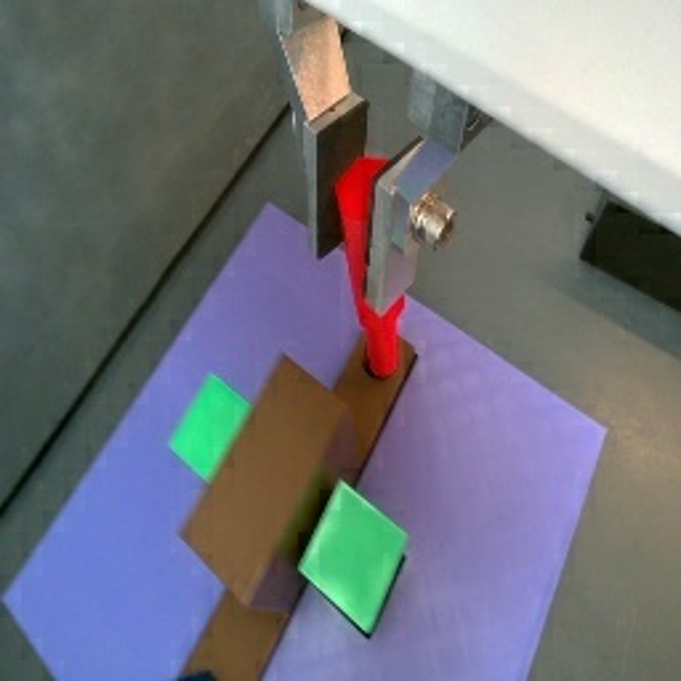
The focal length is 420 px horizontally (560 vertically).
The point at column 597, row 301 sits deeper in the scene than the point at column 195, row 567, by 3 inches.
The point at column 142, row 211 sits deeper in the scene than the point at column 458, row 360, by 4 inches.
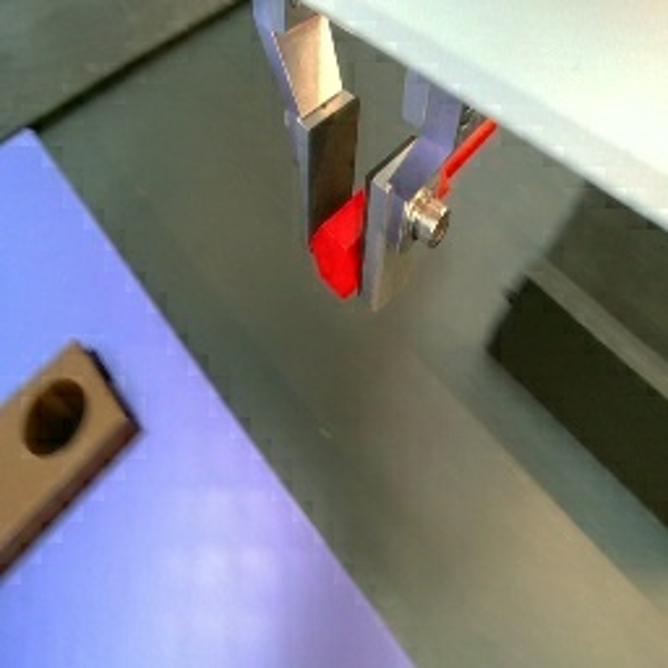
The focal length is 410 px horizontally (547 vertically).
The point at column 593, row 272 sits deeper in the scene than the point at column 502, row 609, by 2 inches.
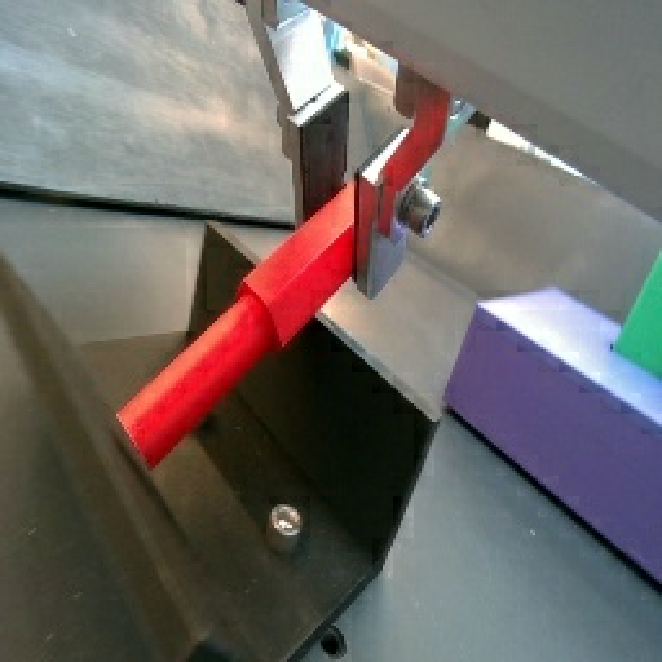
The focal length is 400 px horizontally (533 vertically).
The point at column 187, row 94 sits deeper in the scene than the point at column 515, row 73, by 12 inches.
